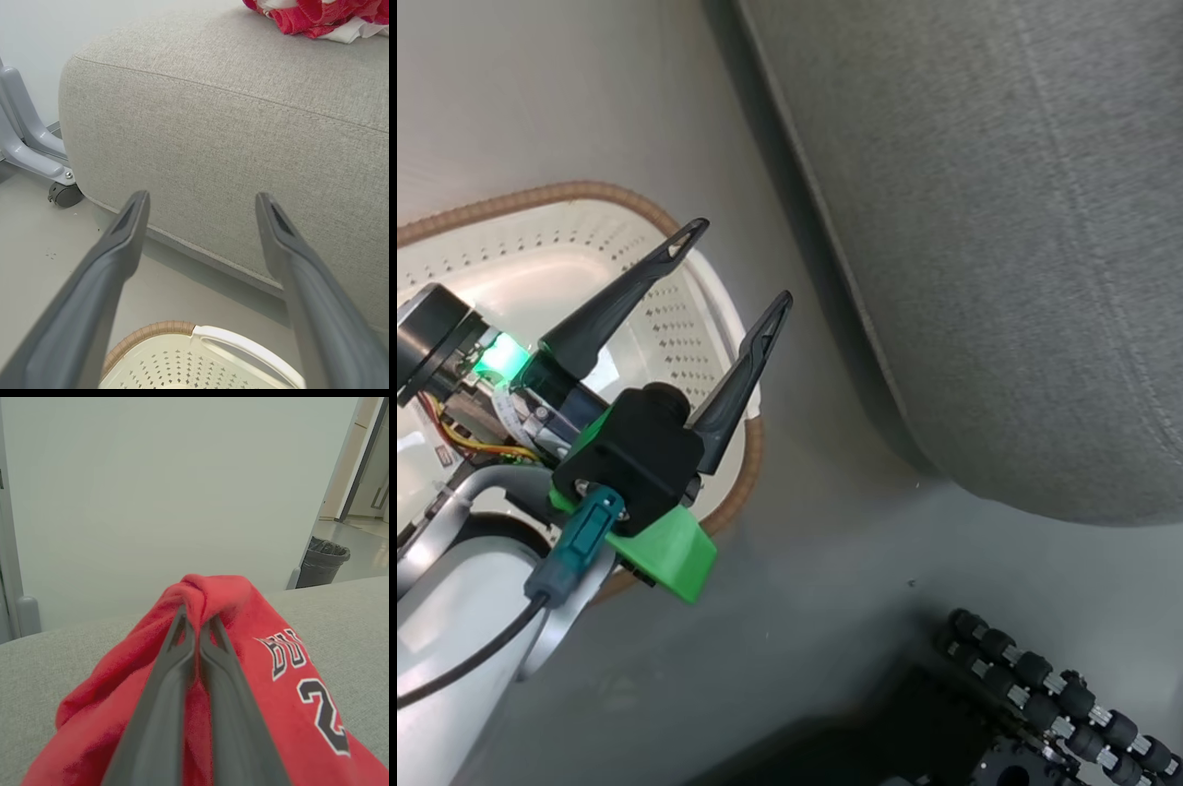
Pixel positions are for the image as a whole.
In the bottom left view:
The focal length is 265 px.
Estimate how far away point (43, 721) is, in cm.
21.8
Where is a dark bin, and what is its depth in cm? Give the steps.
Location: (323, 560)
Edges: (302, 561), (336, 573)
Apparent size = √((336 - 302)² + (573 - 561)²) = 36 px
True size ≈ 15.2 cm
Depth = focal length · true size / apparent size = 265 · 15.2 / 36 = 111.9 cm
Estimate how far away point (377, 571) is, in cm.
199.4
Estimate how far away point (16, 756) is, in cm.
19.3
